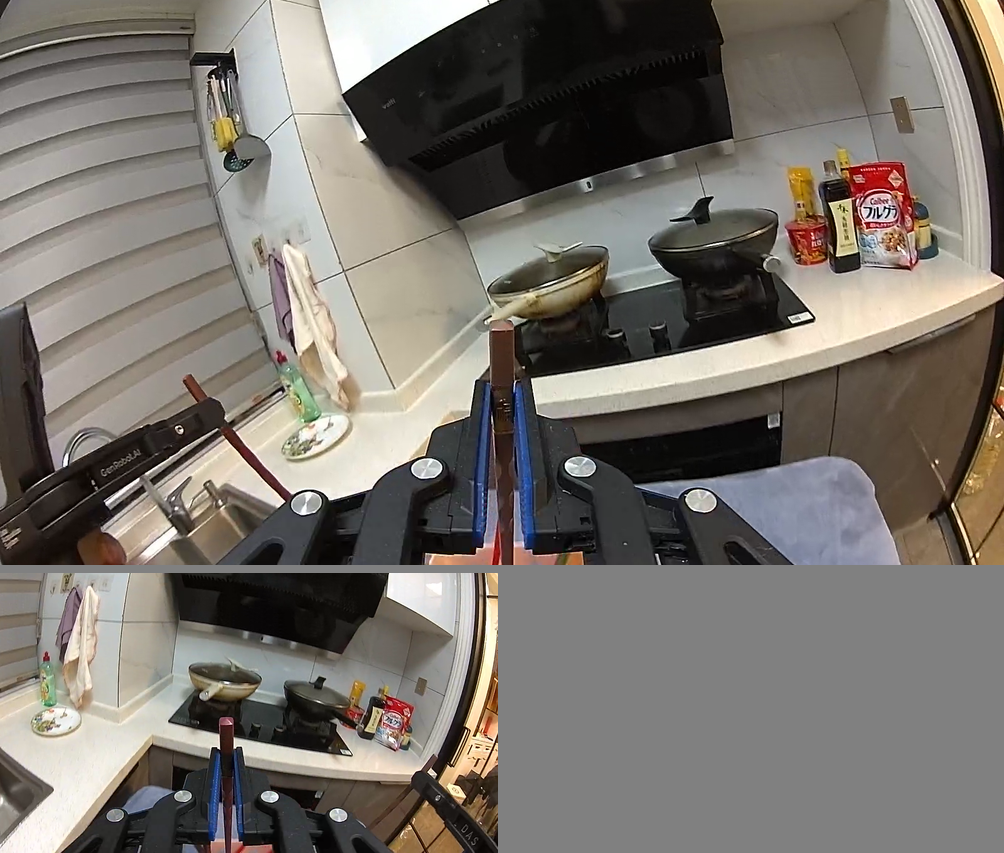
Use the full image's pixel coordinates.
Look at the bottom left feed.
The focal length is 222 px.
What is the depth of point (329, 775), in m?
0.71
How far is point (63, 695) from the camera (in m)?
0.73
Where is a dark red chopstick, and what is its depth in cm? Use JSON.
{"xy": [226, 739], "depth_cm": 11.4}
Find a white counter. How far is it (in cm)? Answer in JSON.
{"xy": [81, 768], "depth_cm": 47.6}
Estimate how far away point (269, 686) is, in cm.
124.6
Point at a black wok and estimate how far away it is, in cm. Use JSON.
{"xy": [316, 700], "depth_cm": 83.4}
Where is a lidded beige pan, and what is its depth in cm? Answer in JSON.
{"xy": [223, 683], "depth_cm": 84.5}
